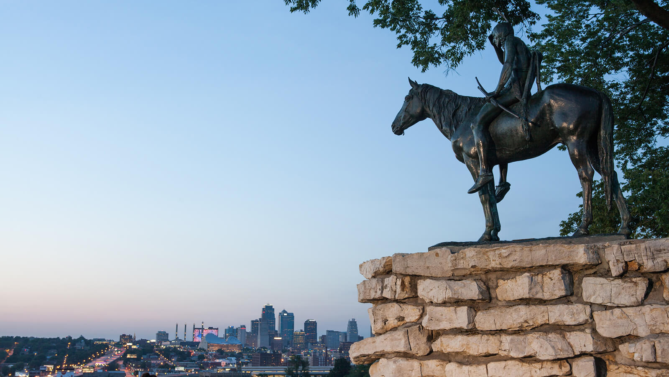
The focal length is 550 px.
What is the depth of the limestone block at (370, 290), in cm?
488.3
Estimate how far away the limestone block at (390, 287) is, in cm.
473.0
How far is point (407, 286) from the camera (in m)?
4.680
